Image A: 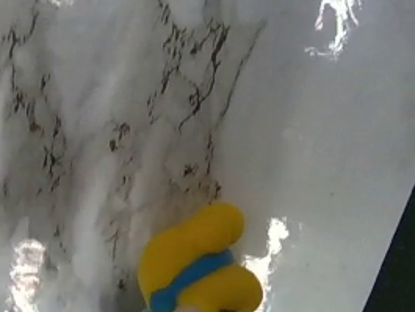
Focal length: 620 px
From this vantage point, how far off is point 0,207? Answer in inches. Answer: 6.6 inches
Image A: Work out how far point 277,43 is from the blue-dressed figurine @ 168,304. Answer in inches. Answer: 2.8 inches
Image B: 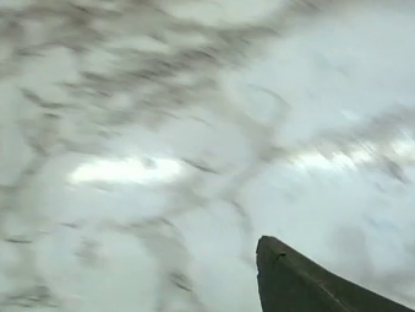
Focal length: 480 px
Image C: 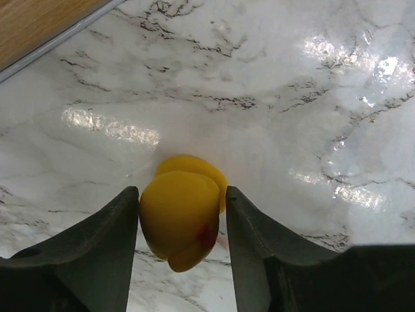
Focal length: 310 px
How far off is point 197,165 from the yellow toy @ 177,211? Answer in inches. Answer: 1.8 inches
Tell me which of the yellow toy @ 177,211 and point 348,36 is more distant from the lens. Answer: Point 348,36
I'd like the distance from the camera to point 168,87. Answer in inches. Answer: 6.3 inches
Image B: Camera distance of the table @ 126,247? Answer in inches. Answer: 11.4 inches
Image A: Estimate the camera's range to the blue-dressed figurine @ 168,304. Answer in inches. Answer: 6.0 inches
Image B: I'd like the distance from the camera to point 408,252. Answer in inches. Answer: 11.0 inches
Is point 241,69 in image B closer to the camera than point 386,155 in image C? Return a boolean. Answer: False
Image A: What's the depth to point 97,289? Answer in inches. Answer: 7.0 inches
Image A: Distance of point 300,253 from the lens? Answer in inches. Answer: 7.0 inches
